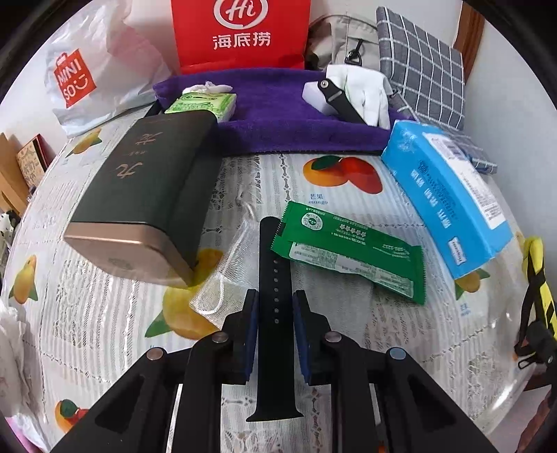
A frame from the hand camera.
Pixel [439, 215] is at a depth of 150 millimeters.
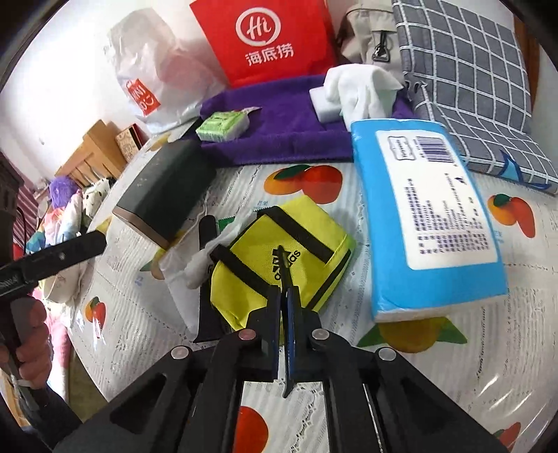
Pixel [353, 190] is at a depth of 197 millimeters.
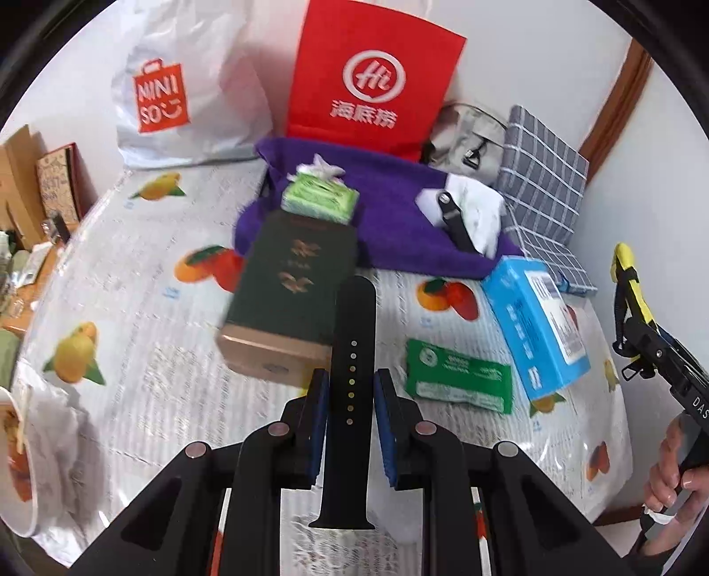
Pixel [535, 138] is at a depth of 314 millimeters.
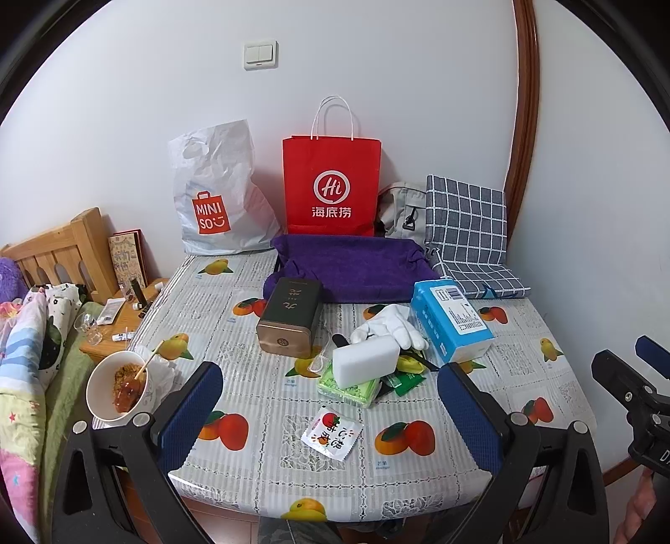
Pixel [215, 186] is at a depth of 472 millimeters.
